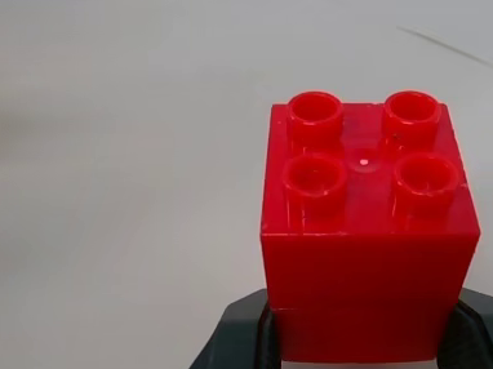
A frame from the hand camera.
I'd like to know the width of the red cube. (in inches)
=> For the red cube, the width is 1.2 inches.
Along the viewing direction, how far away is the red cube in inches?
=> The distance between the lens and the red cube is 2.9 inches.
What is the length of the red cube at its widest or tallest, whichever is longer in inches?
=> Physically, the red cube is about 1.8 inches in length.
